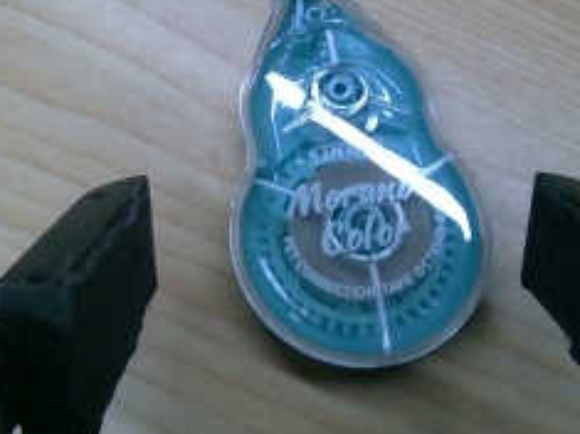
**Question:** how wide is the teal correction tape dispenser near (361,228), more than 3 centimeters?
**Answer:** yes

